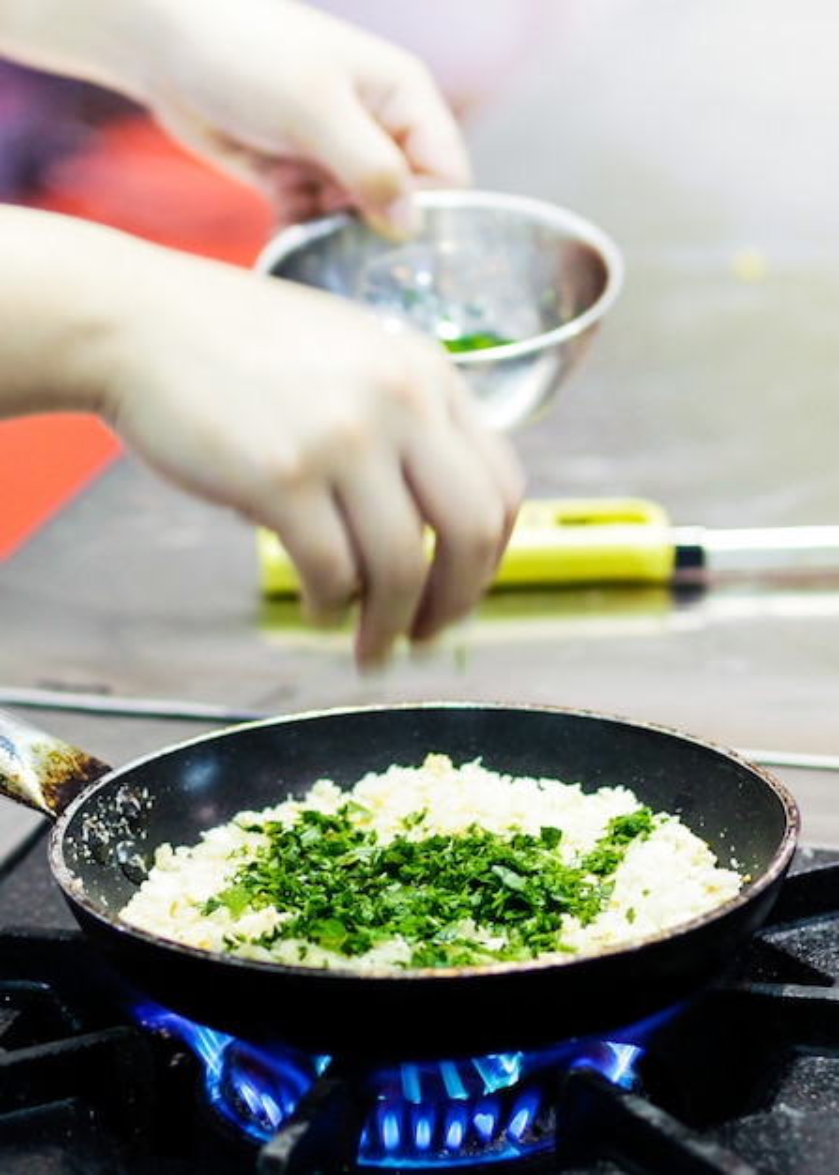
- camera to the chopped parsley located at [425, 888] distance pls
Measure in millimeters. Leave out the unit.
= 756
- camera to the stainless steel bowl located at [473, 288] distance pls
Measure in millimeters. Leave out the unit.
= 1069
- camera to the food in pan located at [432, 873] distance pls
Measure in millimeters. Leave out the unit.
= 764
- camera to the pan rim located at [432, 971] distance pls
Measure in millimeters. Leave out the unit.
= 667
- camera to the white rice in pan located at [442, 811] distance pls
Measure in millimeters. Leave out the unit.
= 822
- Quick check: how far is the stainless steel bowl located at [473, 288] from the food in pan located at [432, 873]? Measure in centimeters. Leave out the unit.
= 38
